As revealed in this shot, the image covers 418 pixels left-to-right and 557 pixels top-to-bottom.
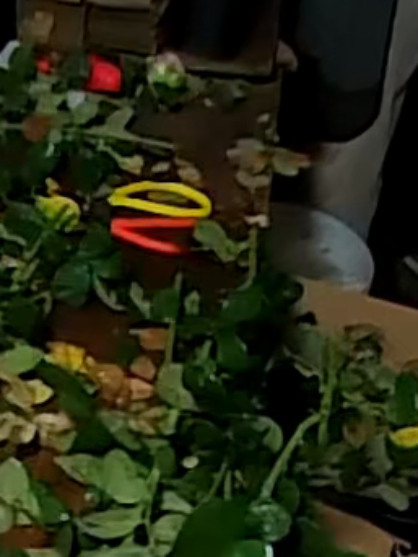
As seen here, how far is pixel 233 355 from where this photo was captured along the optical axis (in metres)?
0.73

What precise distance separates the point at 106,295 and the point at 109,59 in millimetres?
436

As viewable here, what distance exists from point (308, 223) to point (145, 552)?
1356mm

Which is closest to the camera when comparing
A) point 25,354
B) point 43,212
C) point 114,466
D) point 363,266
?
point 114,466

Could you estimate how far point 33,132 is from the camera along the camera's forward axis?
1059mm

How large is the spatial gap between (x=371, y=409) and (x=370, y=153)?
0.94 m

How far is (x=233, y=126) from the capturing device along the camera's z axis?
45.69 inches

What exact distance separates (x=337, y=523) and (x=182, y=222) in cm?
34.4

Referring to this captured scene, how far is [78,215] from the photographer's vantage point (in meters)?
0.94

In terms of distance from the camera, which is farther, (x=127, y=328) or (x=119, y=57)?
(x=119, y=57)

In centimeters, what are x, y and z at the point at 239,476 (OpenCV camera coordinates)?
(2.2, 14.4, 73.1)

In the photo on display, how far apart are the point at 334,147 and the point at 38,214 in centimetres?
108.6

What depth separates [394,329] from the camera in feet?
4.11

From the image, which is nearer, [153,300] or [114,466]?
[114,466]

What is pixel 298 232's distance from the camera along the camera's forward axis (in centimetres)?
187.0

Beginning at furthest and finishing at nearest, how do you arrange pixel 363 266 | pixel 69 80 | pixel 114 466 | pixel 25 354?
pixel 363 266
pixel 69 80
pixel 25 354
pixel 114 466

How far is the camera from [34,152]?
1.02 metres

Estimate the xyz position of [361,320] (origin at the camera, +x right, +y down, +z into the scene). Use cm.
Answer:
(18.6, 5.1, 123.9)

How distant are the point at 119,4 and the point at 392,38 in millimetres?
798

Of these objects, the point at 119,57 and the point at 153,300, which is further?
the point at 119,57

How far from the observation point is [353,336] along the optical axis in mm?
1226

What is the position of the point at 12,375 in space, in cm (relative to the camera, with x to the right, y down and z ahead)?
(-14.8, 7.3, 74.7)

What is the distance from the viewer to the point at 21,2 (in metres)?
1.18
